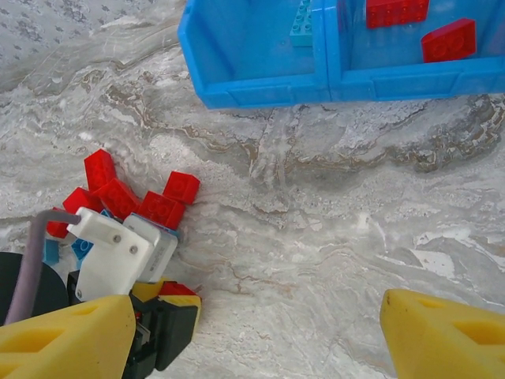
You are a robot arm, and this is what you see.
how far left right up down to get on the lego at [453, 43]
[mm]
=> Right by 198 mm, up by 75 mm.
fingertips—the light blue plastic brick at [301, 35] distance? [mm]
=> 370 mm.
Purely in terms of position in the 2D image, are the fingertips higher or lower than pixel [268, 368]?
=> Higher.
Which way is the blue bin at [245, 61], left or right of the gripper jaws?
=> Left.
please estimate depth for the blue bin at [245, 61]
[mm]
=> 422 mm.
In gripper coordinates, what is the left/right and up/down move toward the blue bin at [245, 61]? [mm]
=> Left by 11 mm, up by 52 mm.
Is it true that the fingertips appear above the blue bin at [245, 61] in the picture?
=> No.
